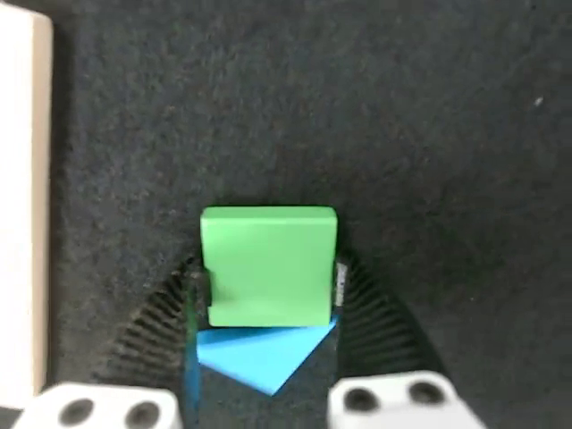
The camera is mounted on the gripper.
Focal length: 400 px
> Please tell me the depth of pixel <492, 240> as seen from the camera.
It's about 12.1 centimetres away.
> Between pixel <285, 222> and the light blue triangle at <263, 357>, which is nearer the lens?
I'd say pixel <285, 222>.
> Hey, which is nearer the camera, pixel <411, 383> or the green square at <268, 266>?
Pixel <411, 383> is closer to the camera.
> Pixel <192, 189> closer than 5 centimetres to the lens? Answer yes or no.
No
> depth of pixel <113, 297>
The depth is 12.6 centimetres.
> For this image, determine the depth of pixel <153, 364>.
About 8.5 centimetres.
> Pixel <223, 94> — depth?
Approximately 10.3 centimetres.
